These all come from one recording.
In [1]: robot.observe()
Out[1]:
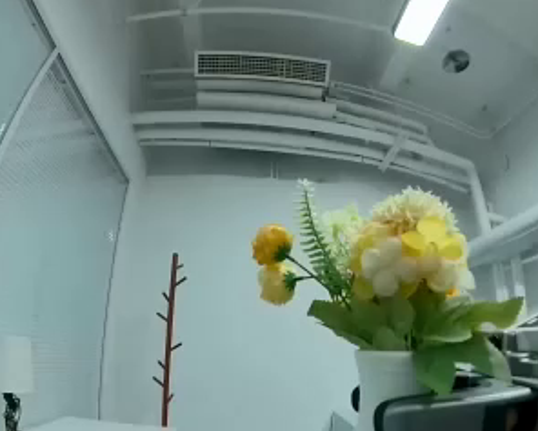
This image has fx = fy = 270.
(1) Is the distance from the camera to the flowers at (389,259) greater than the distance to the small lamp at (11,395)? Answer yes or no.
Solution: No.
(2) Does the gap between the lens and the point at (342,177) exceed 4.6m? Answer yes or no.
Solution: No.
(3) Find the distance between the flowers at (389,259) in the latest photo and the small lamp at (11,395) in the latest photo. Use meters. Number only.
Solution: 1.06
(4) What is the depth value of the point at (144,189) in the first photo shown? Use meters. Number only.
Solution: 2.30
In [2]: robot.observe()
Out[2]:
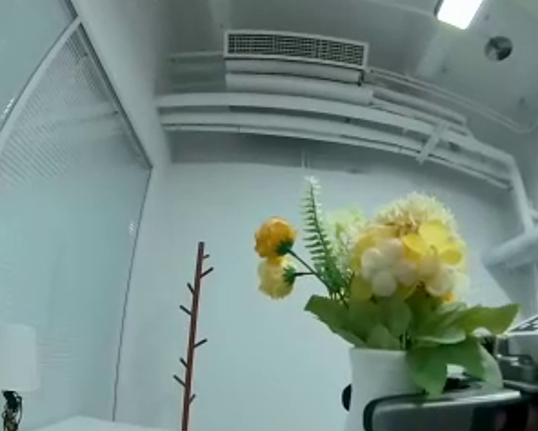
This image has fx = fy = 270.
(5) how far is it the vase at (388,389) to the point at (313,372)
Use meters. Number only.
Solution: 1.74
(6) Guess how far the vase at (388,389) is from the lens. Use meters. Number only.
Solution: 0.14
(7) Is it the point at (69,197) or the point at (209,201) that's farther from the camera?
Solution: point at (209,201)
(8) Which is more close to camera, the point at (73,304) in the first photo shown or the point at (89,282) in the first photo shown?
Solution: point at (73,304) in the first photo shown
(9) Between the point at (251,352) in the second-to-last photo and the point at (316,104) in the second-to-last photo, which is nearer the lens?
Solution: point at (251,352) in the second-to-last photo
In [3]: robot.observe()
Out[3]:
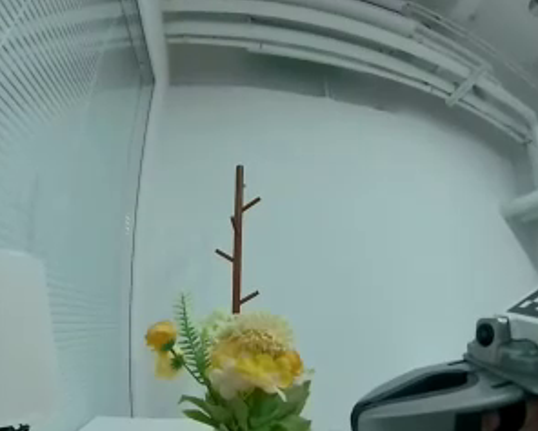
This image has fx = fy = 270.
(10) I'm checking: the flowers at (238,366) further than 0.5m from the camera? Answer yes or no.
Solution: No.
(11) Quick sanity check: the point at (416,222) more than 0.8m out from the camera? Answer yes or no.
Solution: Yes.
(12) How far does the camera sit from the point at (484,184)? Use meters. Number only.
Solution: 2.23
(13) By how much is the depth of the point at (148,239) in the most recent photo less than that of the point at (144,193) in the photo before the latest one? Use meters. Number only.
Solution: 0.39
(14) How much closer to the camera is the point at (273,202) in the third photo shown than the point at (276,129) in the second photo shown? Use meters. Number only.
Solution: 0.48
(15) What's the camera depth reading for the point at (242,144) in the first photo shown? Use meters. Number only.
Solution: 2.28
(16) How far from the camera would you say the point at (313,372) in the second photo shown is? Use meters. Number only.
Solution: 1.61
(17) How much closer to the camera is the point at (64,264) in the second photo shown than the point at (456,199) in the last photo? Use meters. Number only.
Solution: 1.09
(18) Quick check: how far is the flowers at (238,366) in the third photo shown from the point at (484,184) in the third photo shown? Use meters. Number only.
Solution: 2.82
